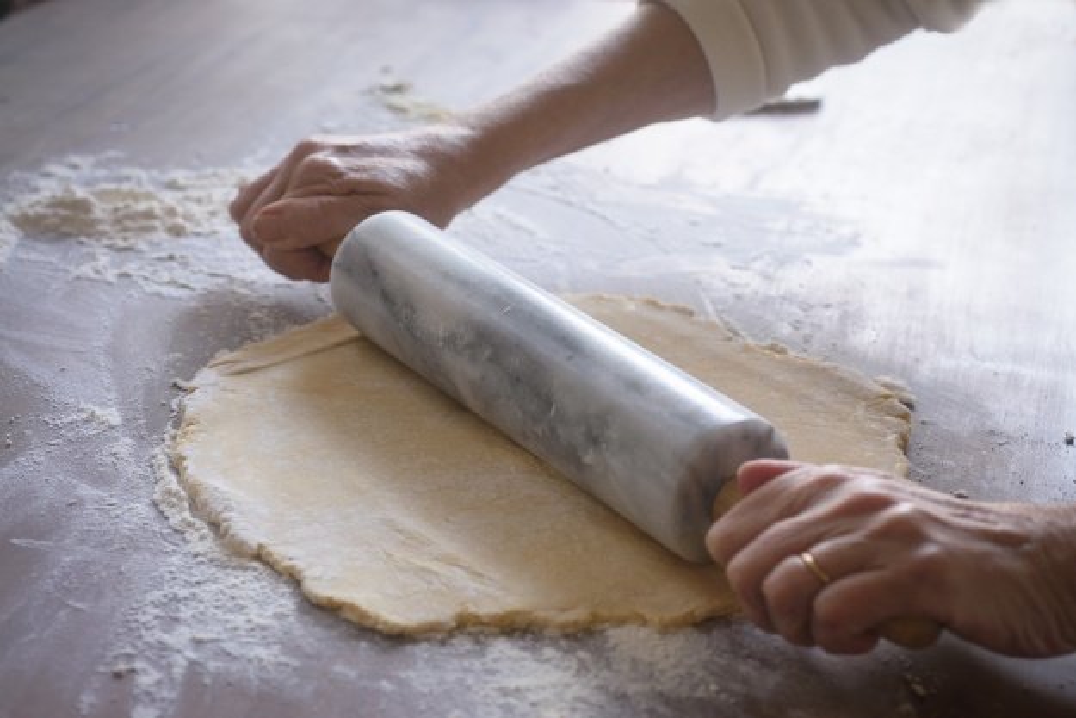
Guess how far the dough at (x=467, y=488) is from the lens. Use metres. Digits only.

0.996

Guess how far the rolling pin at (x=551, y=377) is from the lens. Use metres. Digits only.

0.978

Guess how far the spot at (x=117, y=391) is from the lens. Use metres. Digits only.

1.079

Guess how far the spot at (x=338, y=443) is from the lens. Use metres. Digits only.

1.031

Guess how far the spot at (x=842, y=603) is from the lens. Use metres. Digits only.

0.853

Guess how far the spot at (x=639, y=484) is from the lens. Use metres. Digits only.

0.932

